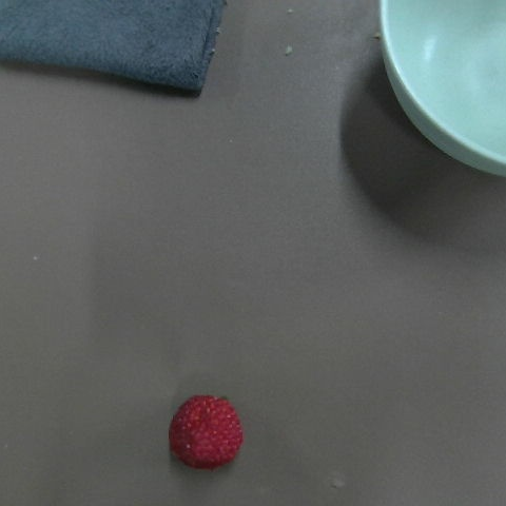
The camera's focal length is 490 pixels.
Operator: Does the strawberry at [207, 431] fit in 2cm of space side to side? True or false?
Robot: False
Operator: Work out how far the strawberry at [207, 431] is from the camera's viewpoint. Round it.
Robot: 20cm from the camera.
